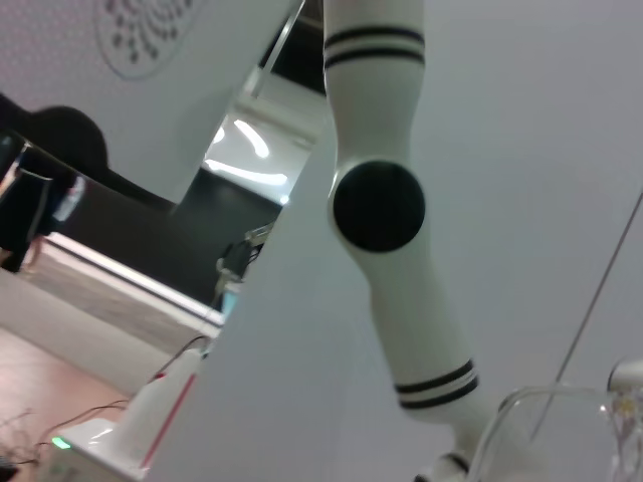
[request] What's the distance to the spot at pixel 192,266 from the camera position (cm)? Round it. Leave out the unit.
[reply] 428
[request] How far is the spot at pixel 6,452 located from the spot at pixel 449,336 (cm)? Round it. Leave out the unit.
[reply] 225
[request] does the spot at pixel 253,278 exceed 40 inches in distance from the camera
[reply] Nope.
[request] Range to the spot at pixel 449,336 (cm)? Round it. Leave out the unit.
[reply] 40
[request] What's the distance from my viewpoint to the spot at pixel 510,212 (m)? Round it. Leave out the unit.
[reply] 0.70
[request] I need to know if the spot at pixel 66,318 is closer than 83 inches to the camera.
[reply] Nope.
